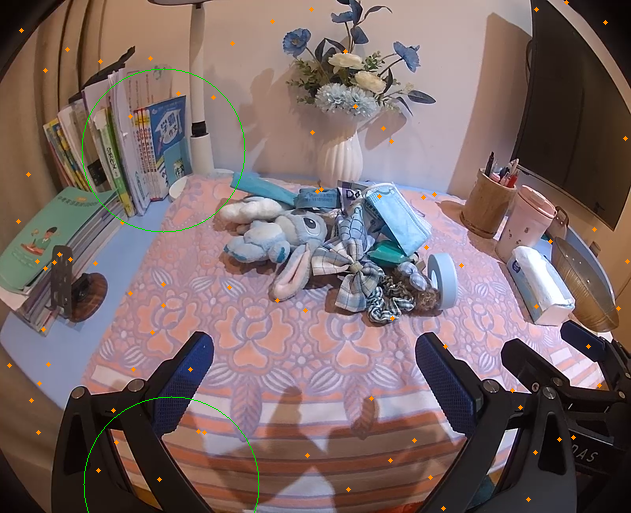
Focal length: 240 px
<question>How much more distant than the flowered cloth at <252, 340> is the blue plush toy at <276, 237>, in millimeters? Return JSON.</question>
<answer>{"value_mm": 56}</answer>
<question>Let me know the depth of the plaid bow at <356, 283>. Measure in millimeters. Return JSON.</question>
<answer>{"value_mm": 254}</answer>
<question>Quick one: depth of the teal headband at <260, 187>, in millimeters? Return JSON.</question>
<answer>{"value_mm": 313}</answer>
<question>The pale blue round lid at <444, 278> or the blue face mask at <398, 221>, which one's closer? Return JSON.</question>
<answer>{"value": "pale blue round lid"}</answer>
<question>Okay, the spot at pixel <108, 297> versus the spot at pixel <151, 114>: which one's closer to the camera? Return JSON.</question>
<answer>{"value": "spot at pixel <108, 297>"}</answer>
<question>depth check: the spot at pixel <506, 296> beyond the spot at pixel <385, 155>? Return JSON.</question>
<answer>{"value": false}</answer>
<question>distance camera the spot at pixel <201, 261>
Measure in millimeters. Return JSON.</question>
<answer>{"value_mm": 292}</answer>
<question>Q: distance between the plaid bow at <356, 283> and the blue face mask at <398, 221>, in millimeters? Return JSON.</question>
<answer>{"value_mm": 98}</answer>
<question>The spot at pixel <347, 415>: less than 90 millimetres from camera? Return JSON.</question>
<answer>{"value": false}</answer>
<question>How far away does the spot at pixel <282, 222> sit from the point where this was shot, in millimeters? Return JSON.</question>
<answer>{"value_mm": 297}</answer>
